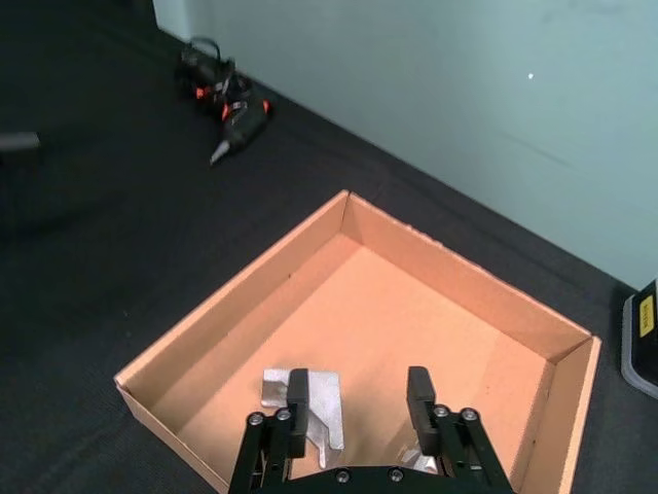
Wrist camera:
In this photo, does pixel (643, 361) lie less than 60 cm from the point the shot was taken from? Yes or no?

yes

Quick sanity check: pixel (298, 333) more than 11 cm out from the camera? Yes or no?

yes

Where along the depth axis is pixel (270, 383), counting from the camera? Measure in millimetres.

206 mm

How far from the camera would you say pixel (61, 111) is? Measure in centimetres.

38.2 cm

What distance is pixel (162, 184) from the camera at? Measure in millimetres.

340 mm

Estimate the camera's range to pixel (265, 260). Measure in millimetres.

252 mm

